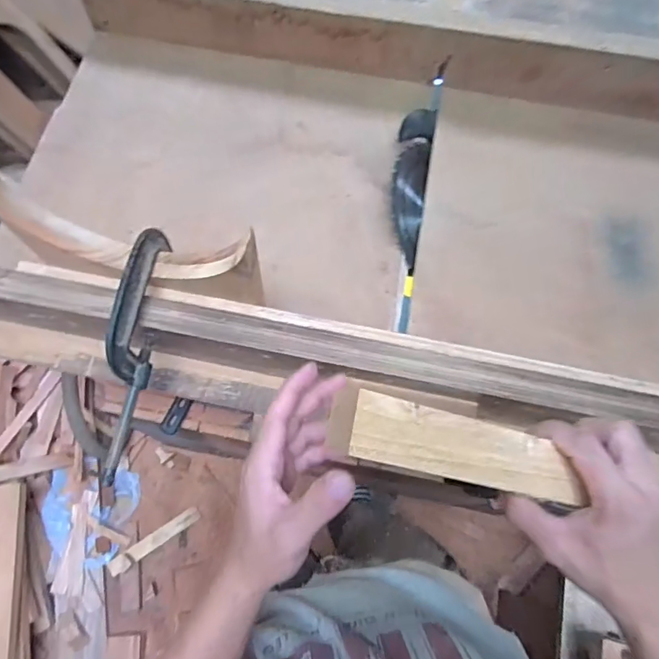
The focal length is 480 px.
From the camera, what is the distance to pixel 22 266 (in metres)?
0.553

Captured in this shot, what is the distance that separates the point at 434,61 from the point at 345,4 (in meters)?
0.161

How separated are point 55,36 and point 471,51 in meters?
1.963

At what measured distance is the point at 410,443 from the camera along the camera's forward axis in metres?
0.305

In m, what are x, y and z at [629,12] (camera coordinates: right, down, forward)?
(0.566, -0.605, 0.990)

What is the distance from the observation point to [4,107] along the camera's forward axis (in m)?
1.759

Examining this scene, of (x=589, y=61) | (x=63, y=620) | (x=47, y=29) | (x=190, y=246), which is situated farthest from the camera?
(x=47, y=29)

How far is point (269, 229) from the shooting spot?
0.682 m

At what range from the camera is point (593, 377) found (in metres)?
0.553

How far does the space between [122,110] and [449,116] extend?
1.735 feet

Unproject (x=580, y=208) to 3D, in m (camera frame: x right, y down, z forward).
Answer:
(0.360, -0.176, 0.743)

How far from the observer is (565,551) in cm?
34.1

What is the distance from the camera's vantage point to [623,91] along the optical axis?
2.574 feet

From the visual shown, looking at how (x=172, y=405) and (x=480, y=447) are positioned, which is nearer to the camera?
(x=480, y=447)

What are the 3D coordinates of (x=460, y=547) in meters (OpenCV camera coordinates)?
(0.376, 0.642, 1.440)

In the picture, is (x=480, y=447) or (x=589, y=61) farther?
(x=589, y=61)

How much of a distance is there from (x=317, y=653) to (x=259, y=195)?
56.3 centimetres

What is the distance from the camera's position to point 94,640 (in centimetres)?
127.5

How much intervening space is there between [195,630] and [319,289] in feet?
1.426

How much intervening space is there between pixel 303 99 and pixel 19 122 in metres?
1.617

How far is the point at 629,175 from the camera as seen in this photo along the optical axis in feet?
2.477

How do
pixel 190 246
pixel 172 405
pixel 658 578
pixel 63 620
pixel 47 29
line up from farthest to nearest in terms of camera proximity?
pixel 47 29
pixel 63 620
pixel 172 405
pixel 190 246
pixel 658 578

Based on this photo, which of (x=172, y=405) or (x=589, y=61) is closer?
(x=589, y=61)
